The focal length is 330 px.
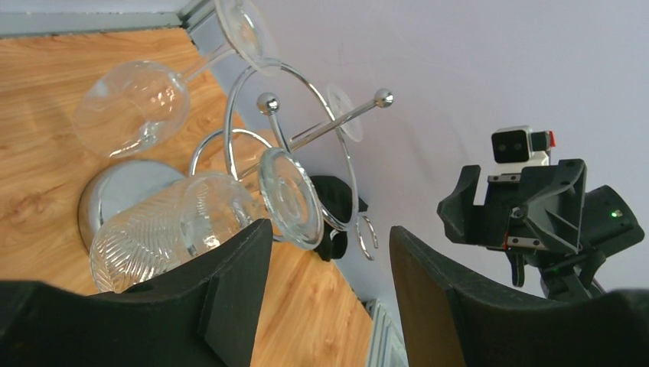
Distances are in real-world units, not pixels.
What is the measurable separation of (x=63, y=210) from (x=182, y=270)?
306 millimetres

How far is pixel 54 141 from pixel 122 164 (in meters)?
0.061

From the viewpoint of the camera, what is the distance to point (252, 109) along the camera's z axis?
0.666m

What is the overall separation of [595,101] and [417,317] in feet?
1.951

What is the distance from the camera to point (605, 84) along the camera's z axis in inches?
19.56

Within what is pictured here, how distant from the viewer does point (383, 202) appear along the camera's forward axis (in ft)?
2.273

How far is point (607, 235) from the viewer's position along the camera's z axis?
366 millimetres

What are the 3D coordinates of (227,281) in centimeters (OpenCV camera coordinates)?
(-2.7, 2.5, 8.7)

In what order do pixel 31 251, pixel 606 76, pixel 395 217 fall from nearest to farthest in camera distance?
1. pixel 31 251
2. pixel 606 76
3. pixel 395 217

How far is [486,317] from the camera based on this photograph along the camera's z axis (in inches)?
2.14

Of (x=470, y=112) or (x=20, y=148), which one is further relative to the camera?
(x=470, y=112)

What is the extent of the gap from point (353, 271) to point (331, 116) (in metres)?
0.548

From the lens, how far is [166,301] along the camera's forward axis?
0.057m

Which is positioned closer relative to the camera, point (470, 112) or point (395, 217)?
point (470, 112)

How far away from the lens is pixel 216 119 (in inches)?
21.41

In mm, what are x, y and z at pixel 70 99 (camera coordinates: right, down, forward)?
(-279, -94, 351)

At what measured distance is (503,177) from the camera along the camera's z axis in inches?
15.47
